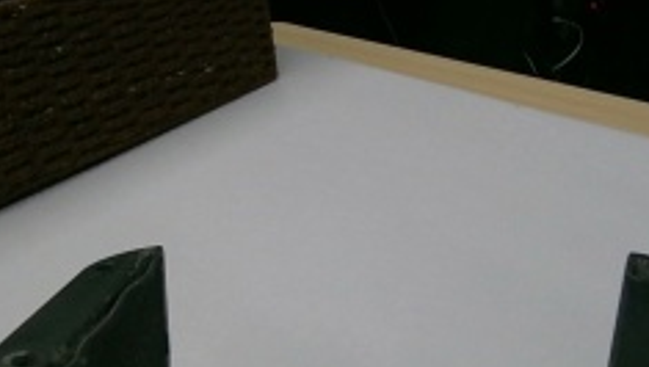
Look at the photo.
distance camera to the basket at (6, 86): 39.1 cm
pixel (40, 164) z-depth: 41.9 cm
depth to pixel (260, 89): 54.2 cm
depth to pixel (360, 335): 28.0 cm
